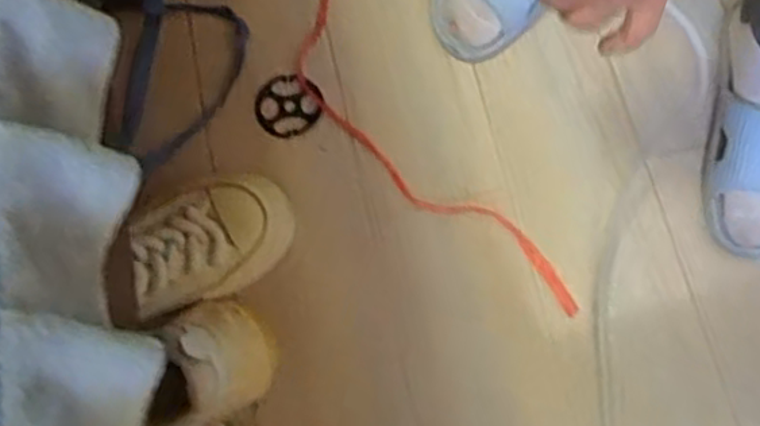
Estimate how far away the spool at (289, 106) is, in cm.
76.1
